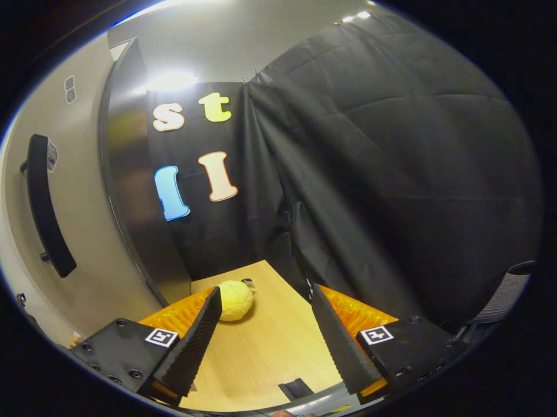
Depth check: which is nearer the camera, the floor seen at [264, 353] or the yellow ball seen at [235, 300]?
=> the floor
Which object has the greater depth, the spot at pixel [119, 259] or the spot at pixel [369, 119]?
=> the spot at pixel [369, 119]
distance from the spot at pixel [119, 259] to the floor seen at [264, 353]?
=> approx. 17.0 inches
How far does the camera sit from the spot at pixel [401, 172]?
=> approx. 18.9 inches
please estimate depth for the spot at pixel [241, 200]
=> approx. 42.6 inches
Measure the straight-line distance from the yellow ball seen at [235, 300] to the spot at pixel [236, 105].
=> approx. 50.9 inches
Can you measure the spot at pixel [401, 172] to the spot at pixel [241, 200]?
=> approx. 33.6 inches
